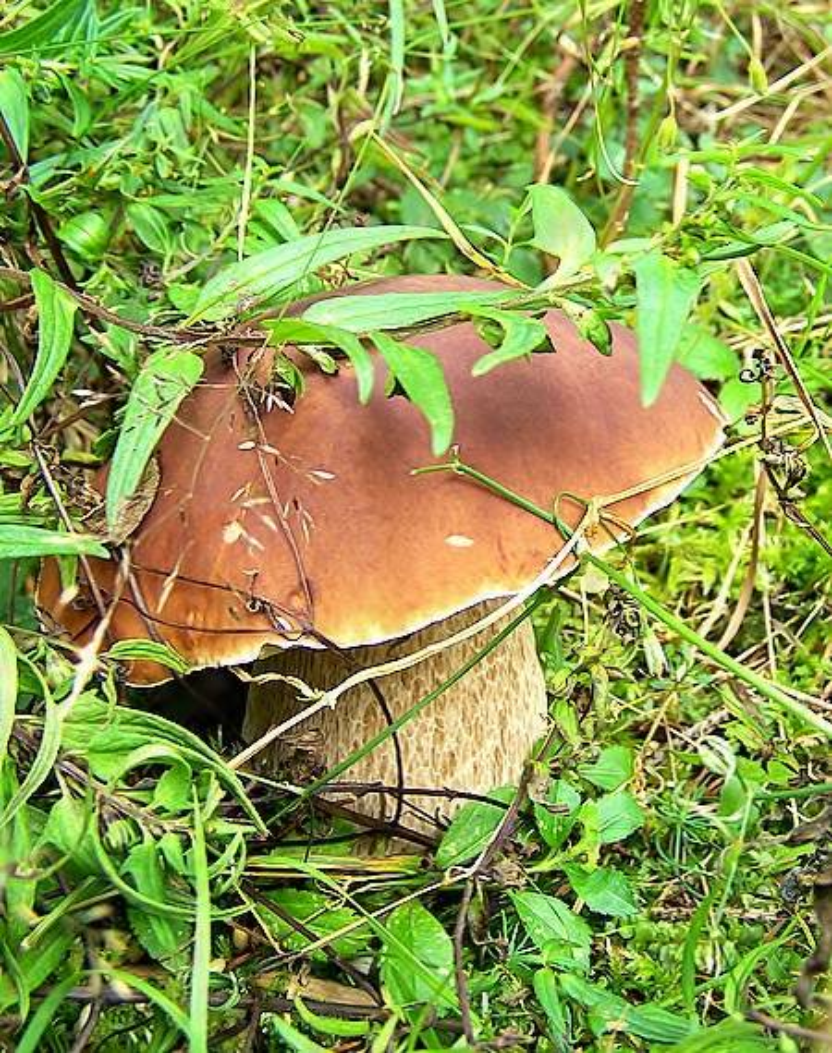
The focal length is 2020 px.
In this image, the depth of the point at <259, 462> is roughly forty-one centimetres.
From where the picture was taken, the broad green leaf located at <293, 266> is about forty-one centimetres away.
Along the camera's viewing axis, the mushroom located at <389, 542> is thirty-nine centimetres out.
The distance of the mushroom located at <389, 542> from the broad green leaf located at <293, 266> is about six centimetres.
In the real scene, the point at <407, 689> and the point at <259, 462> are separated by seven centimetres, point to point.
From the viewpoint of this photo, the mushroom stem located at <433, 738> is forty-five centimetres away.
